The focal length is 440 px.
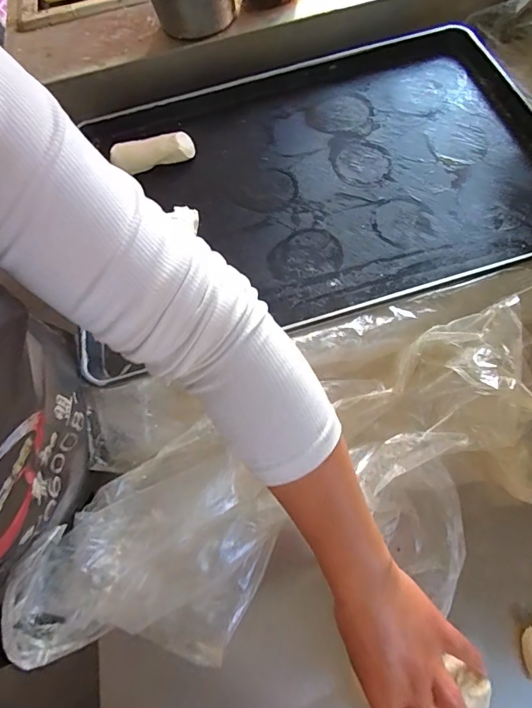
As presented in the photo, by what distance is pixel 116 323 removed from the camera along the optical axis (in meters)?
0.261

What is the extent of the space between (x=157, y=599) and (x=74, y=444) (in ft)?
0.515

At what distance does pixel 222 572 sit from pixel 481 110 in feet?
2.053

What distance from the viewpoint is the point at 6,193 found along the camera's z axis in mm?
204

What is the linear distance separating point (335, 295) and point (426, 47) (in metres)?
0.437

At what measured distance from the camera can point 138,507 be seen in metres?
0.434

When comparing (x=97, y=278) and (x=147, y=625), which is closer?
(x=97, y=278)

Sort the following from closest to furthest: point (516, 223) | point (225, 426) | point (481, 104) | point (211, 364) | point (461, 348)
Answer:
point (211, 364) → point (225, 426) → point (461, 348) → point (516, 223) → point (481, 104)

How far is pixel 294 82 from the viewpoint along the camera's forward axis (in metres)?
0.582

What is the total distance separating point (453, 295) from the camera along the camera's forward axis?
0.434 m

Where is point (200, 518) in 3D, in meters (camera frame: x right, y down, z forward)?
(-0.055, 0.138, 0.433)

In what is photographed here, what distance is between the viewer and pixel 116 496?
17.15 inches

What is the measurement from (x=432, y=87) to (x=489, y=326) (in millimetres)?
388

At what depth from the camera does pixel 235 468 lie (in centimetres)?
43.2

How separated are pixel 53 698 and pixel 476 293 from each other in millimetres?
662

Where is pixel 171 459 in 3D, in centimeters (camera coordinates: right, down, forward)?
(-8.4, 8.9, 43.7)

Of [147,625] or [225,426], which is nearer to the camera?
[225,426]

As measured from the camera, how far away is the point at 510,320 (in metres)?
0.390

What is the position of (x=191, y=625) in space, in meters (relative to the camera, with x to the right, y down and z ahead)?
(-0.062, 0.232, 0.449)

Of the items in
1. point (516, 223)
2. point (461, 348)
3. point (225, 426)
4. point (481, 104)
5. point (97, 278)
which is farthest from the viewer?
point (481, 104)

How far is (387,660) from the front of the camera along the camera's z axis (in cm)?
35.8

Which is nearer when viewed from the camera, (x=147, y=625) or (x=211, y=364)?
(x=211, y=364)

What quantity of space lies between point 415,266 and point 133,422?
1.112 feet
